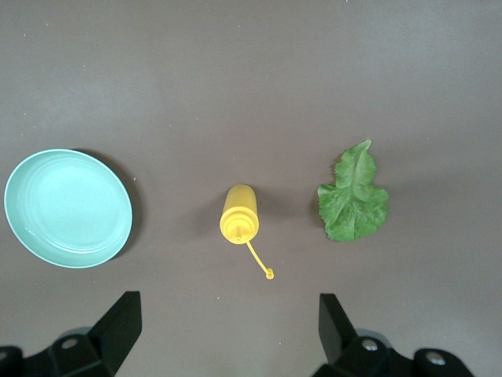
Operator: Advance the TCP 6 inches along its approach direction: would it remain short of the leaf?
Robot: yep
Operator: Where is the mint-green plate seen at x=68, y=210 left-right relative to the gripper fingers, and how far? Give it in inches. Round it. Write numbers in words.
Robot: left: eleven inches
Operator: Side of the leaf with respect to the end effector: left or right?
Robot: right
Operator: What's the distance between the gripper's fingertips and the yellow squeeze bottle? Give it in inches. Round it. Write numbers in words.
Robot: eight inches
